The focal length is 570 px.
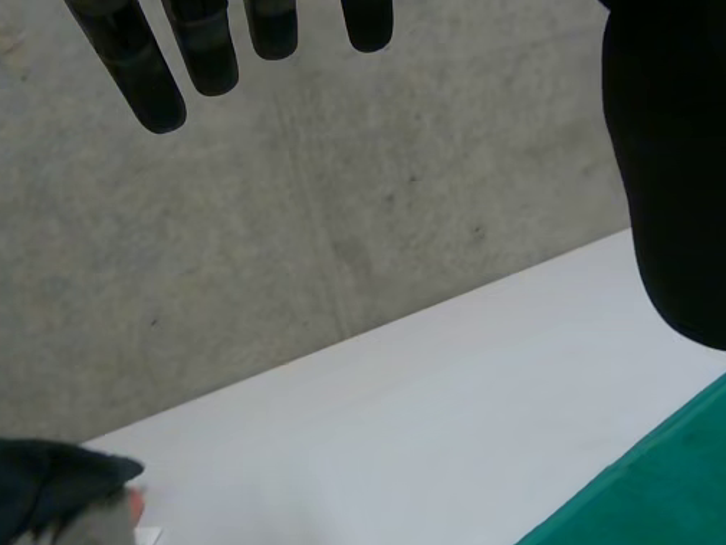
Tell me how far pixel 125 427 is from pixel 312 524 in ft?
1.018

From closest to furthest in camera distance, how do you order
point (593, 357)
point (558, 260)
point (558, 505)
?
point (558, 505), point (593, 357), point (558, 260)

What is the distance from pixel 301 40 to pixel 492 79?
258 millimetres

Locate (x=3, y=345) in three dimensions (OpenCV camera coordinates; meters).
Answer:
(-0.359, 0.073, 0.574)

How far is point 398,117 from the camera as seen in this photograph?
68.5cm

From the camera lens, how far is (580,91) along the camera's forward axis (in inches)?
31.10

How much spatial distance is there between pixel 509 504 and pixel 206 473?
257 mm

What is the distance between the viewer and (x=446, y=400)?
0.501 m

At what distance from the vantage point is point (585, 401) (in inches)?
17.62

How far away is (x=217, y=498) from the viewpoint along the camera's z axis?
444 millimetres

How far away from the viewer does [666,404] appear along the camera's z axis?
417mm

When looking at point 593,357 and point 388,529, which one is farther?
point 593,357

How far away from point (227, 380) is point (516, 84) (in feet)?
1.736

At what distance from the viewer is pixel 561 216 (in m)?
0.807

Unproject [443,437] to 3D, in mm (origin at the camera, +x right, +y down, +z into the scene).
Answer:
(64, 130, 447)

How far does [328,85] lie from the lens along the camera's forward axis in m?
0.649

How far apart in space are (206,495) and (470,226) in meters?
0.463

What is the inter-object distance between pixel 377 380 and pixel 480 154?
0.345 meters

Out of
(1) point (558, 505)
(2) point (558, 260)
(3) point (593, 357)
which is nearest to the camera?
(1) point (558, 505)

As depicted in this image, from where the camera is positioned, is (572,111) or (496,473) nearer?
(496,473)

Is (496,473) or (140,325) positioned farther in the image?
(140,325)

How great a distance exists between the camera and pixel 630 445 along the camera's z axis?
0.384 m

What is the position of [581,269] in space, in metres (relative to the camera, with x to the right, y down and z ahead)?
(0.288, -0.004, 0.733)
